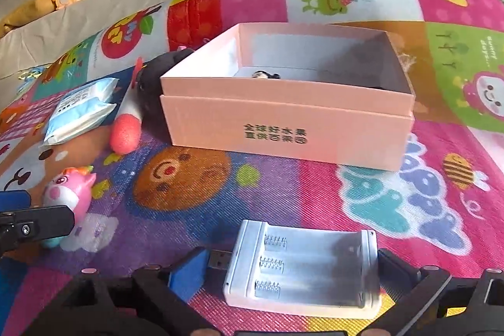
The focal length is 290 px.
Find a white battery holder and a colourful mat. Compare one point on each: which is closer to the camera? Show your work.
White battery holder: at (302, 272), depth ≈ 12.4 cm
Colourful mat: at (461, 192), depth ≈ 20.2 cm
Comparison: 12.4 < 20.2
Closer to the camera: white battery holder
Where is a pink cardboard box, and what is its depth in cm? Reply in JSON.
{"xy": [287, 126], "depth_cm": 20.9}
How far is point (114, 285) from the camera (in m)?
0.078
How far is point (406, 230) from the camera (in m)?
0.176
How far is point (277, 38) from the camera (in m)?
0.344
